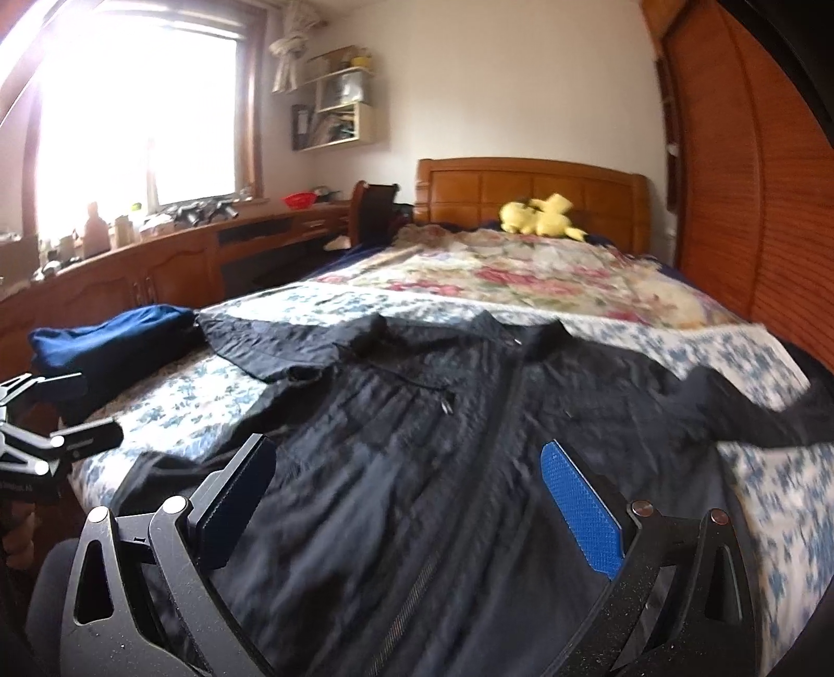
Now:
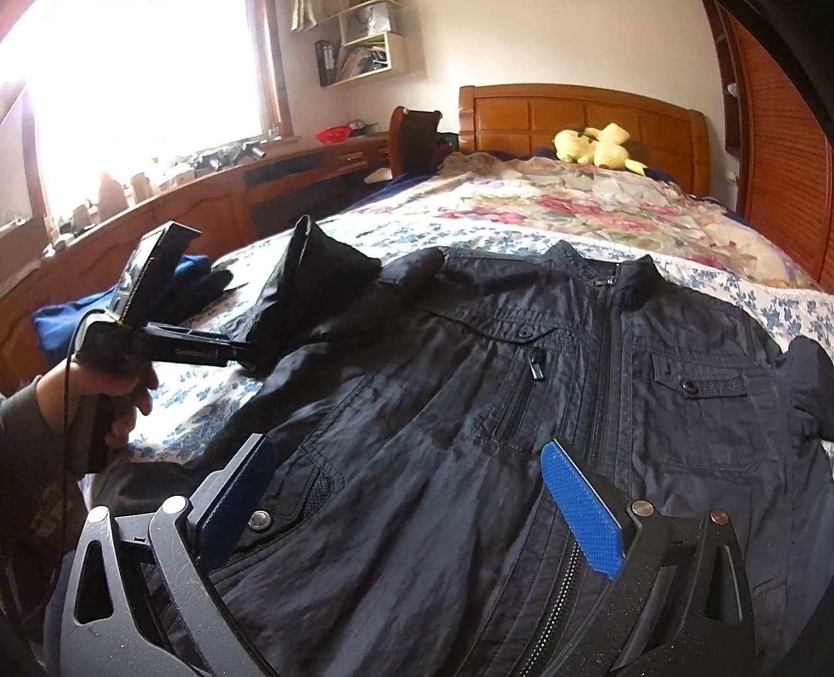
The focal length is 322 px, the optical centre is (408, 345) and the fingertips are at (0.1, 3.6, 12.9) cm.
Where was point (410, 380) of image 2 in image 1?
[354, 410]
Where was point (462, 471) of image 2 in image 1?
[387, 463]
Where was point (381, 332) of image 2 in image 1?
[333, 376]
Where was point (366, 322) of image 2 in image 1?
[323, 370]
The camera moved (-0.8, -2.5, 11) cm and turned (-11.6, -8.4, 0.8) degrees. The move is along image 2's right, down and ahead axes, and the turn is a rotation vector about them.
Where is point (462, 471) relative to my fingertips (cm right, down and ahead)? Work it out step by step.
Same point in image 1: (387, 463)
Lens distortion: small
With the camera's turn undone = (387, 463) rotated by (11.6, 8.4, -0.8) degrees = (435, 393)
Disparity in y = 393 - 471 = -78 px
Pixels from centre = 393 - 345 = 48 px
Depth = (focal length * move down - pixels from centre * move ahead) / disparity = (322 * (-2.5) - 48 * 11) / (-78) = (-805 - 528) / (-78) = -1333 / (-78) = 17.1 cm
Right of the camera: about 3.0 cm
Down from the camera: about 7.1 cm
From the fingertips = (right, down, depth) - fingertips = (3.0, 7.1, 17.1) - (0.1, 3.6, 12.9) = (2.9, 3.5, 4.2) cm
Between the fingers? no
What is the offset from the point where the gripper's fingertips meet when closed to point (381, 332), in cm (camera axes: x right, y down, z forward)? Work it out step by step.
Same point in image 1: (333, 376)
Lens distortion: too large to triangulate
Depth: about 29.3 cm
Right of the camera = (x - centre x) * depth / focal length = (381 - 408) * 29.3 / 322 = -2.5 cm
Down from the camera = (y - centre y) * depth / focal length = (332 - 345) * 29.3 / 322 = -1.2 cm
From the fingertips = (right, down, depth) - fingertips = (-2.5, -1.2, 29.3) - (0.1, 3.6, 12.9) = (-2.6, -4.8, 16.4) cm
Between the fingers? no
